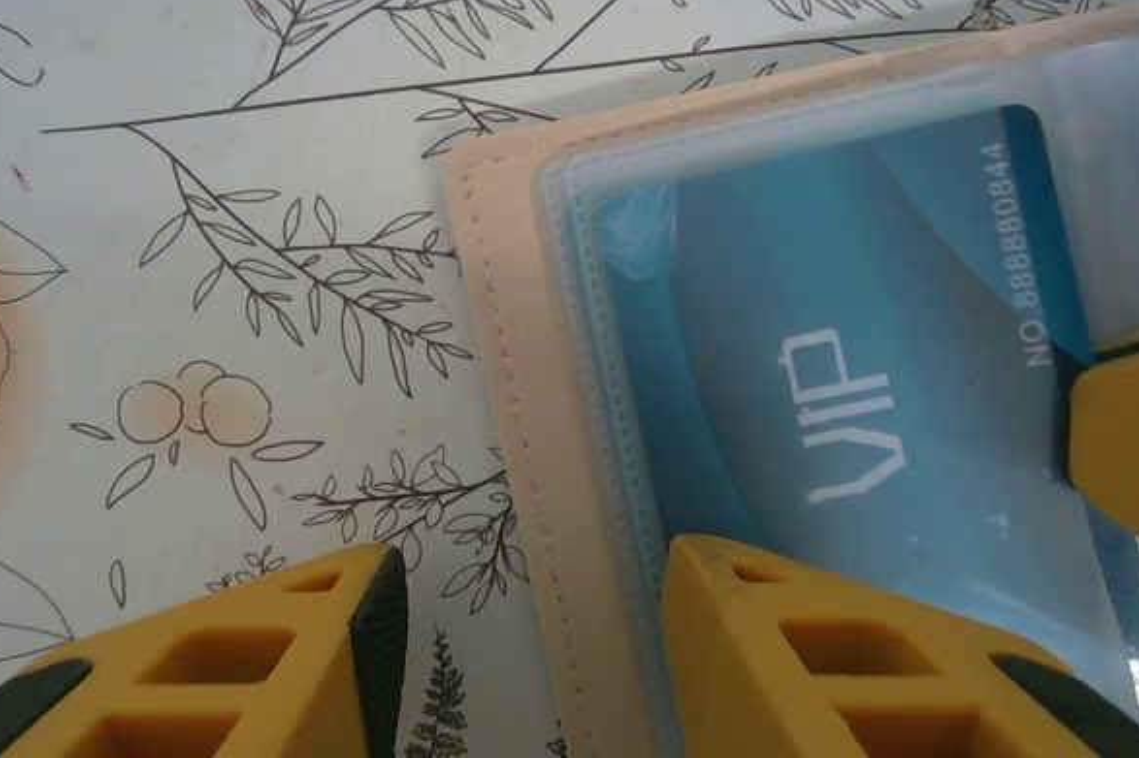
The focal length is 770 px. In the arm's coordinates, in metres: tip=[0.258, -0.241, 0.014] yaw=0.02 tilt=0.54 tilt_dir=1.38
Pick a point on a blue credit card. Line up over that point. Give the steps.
Blue credit card: at (854, 336)
Going straight down, the gripper lands at: (530, 560)
Gap right in the image ≈ 0.042 m
Gap up in the image ≈ 0.028 m
Image right, in the arm's axes = (cos(yaw), sin(yaw)) = (cos(0.02), sin(0.02)) = (1.000, 0.020)
Image up, in the arm's axes = (-sin(yaw), cos(yaw)) = (-0.020, 1.000)
Move = gap right × image right + gap up × image up = 0.042 × (1.000, 0.020) + 0.028 × (-0.020, 1.000) = (0.041, 0.029) m
New position = tip + move = (0.258, -0.241) + (0.041, 0.029) = (0.299, -0.212) m
Distance to move = √(0.041² + 0.029²) = 0.050 m
Already lined up (within 0.02 m)? 0.050 ≥ 0.02, so no
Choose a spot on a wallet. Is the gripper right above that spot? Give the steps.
Wallet: at (794, 311)
Going straight down, the gripper lands at: (530, 560)
Gap right in the image ≈ 0.034 m
Gap up in the image ≈ 0.031 m
Image right, in the arm's axes = (cos(yaw), sin(yaw)) = (cos(0.02), sin(0.02)) = (1.000, 0.020)
Image up, in the arm's axes = (-sin(yaw), cos(yaw)) = (-0.020, 1.000)
Move = gap right × image right + gap up × image up = 0.034 × (1.000, 0.020) + 0.031 × (-0.020, 1.000) = (0.033, 0.032) m
New position = tip + move = (0.258, -0.241) + (0.033, 0.032) = (0.291, -0.209) m
Distance to move = √(0.033² + 0.032²) = 0.046 m
Lined up (within 0.02 m)? 0.046 ≥ 0.02, so no
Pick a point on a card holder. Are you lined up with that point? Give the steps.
Card holder: at (532, 190)
Going straight down, the gripper lands at: (530, 560)
Gap right in the image ≈ 0.001 m
Gap up in the image ≈ 0.049 m
Image right, in the arm's axes = (cos(yaw), sin(yaw)) = (cos(0.02), sin(0.02)) = (1.000, 0.020)
Image up, in the arm's axes = (-sin(yaw), cos(yaw)) = (-0.020, 1.000)
Move = gap right × image right + gap up × image up = 0.001 × (1.000, 0.020) + 0.049 × (-0.020, 1.000) = (0.000, 0.049) m
New position = tip + move = (0.258, -0.241) + (0.000, 0.049) = (0.258, -0.192) m
Distance to move = √(0.000² + 0.049²) = 0.049 m
Lined up (within 0.02 m)? 0.049 ≥ 0.02, so no
